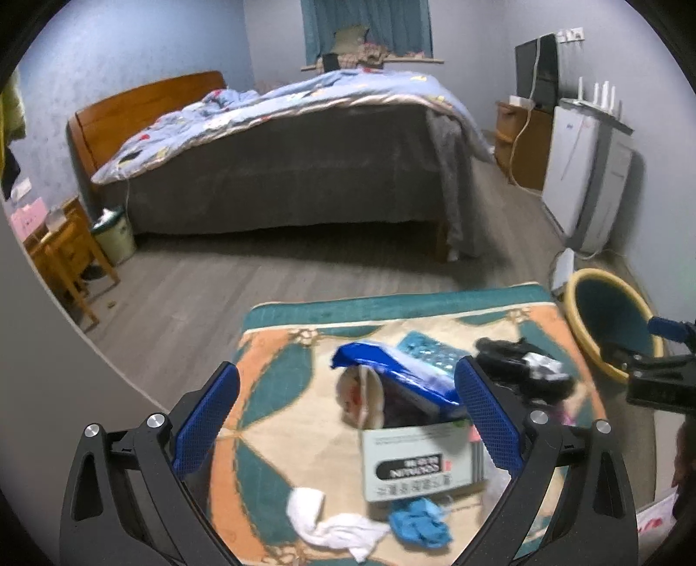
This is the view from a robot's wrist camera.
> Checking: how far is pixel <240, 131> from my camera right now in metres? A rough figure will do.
0.74m
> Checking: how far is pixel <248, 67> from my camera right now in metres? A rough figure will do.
2.34m
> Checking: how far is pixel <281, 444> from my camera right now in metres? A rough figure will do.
0.27m
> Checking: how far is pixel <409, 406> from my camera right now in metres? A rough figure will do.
0.24m
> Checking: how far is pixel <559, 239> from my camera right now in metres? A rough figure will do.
0.89m
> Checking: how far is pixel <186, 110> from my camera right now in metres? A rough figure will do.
1.41m
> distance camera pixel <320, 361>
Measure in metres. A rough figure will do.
0.35m
